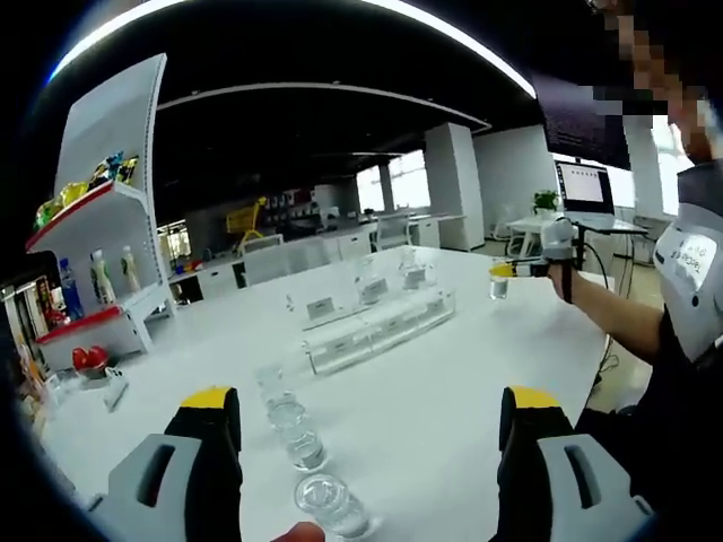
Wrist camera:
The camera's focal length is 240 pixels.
the spot at pixel <419, 143> depth	4.68 m
the white table at <476, 373> or the spot at pixel <437, 191> farther away	The spot at pixel <437, 191>
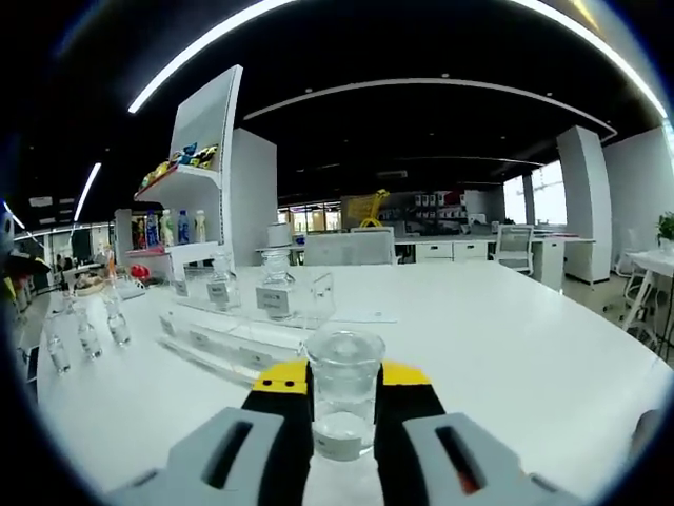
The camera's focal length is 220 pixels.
the spot at pixel <475, 377> depth	0.21 m
the spot at pixel <488, 410> or the spot at pixel <522, 355> farther away	The spot at pixel <522, 355>
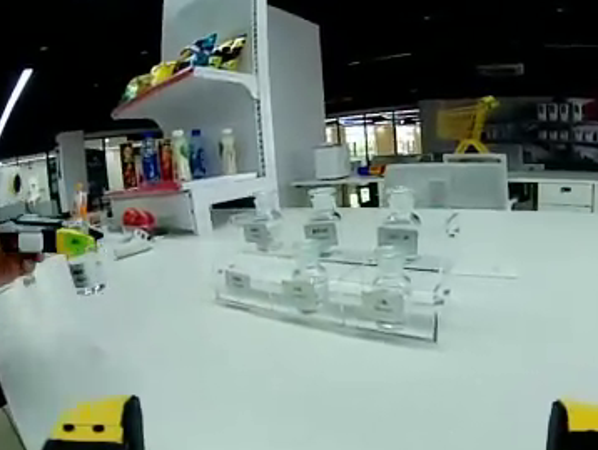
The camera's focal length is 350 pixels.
the spot at pixel <199, 59> depth	1.12 m
the spot at pixel <194, 124> or the spot at pixel <298, 127> farther away	The spot at pixel <298, 127>
